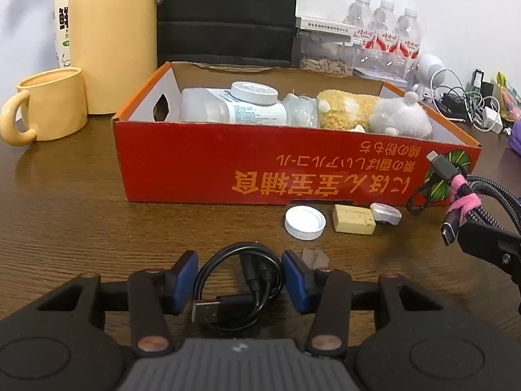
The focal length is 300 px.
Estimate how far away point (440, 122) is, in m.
0.279
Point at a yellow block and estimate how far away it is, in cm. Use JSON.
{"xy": [353, 225], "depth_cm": 20.9}
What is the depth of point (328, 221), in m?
0.224
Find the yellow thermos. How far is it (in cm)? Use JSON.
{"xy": [111, 19], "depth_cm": 32.6}
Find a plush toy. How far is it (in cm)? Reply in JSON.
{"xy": [377, 113], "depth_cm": 29.1}
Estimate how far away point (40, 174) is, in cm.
25.7
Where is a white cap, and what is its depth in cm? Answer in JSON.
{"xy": [304, 223], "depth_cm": 20.9}
